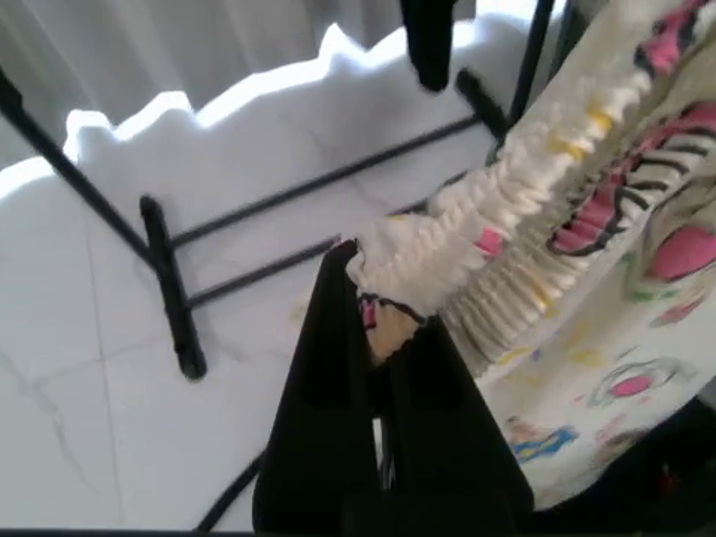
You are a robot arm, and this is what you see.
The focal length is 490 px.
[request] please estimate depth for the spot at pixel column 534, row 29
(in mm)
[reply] 729
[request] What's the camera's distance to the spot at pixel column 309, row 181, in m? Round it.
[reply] 0.95
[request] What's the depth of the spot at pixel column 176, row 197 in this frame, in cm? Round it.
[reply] 94
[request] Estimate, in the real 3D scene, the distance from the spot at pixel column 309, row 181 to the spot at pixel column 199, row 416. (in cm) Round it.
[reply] 48
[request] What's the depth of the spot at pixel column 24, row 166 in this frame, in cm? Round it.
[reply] 95
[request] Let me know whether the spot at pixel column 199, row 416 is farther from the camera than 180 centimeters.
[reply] No.
